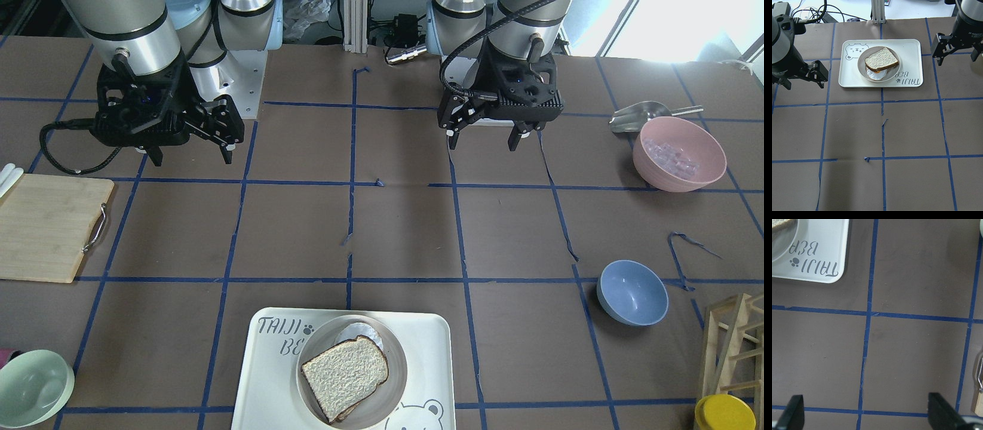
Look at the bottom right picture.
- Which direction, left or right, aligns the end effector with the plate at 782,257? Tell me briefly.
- Left.
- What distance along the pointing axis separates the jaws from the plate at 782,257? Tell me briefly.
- The plate at 782,257: 30.5 centimetres.
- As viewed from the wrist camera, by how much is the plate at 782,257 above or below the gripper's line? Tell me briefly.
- A correction of 17.1 centimetres up.
